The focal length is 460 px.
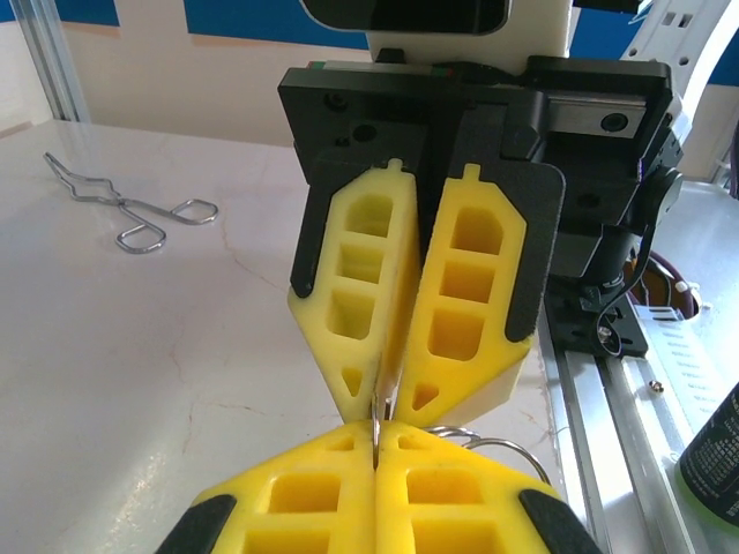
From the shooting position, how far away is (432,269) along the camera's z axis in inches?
3.93

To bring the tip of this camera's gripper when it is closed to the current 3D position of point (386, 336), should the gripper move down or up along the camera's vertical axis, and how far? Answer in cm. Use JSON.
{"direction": "up", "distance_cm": 2.2}

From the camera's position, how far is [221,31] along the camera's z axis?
65.4 centimetres

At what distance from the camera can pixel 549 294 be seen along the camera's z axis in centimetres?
38.6

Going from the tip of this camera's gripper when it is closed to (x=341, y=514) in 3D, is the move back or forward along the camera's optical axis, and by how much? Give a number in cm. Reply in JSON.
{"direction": "back", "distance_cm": 3.2}

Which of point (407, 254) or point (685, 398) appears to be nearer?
point (407, 254)

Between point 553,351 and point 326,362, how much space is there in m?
0.288

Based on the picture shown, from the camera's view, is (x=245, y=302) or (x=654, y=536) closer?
(x=654, y=536)

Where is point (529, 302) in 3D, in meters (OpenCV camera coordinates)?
(0.033, 0.005, 0.094)

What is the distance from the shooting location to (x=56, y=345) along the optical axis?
32.1 cm

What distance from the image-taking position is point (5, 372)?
299 millimetres

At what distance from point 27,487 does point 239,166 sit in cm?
42.8

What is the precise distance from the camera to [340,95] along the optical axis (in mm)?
117

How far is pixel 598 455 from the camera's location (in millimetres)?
273

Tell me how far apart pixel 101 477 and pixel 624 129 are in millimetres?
289

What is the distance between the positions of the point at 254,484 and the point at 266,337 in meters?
0.278

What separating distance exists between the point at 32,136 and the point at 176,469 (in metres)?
0.607

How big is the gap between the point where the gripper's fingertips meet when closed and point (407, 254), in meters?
0.043

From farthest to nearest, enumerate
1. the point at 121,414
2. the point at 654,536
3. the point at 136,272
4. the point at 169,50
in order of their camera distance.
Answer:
the point at 169,50 > the point at 136,272 > the point at 121,414 > the point at 654,536

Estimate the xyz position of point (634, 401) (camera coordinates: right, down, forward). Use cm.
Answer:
(18.1, 8.5, 30.8)

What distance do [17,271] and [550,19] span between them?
1.472 ft

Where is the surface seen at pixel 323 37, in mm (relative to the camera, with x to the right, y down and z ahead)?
(-65, -334, 631)

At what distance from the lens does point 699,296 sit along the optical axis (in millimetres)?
411

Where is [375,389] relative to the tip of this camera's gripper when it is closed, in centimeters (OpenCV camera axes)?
(0.0, -1.1, 0.4)

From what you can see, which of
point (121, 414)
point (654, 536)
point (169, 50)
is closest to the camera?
point (654, 536)

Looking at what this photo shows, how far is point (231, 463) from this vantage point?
0.257 metres

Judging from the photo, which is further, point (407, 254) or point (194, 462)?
point (194, 462)
